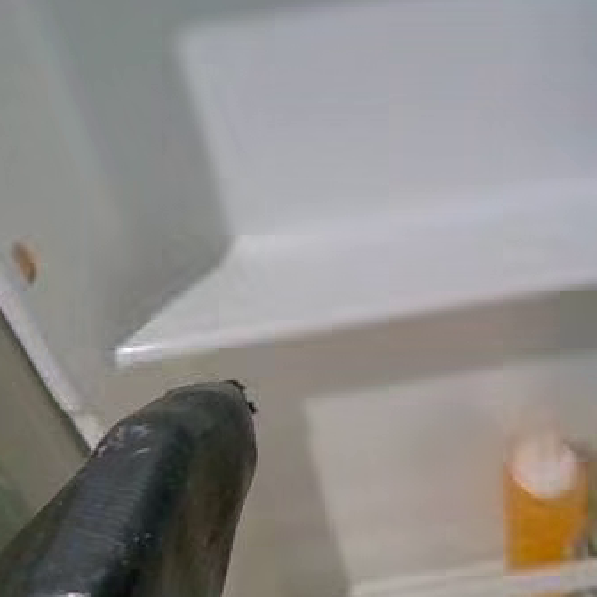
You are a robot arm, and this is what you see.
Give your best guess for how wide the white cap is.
4.4 cm.
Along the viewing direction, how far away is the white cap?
45.5 cm.
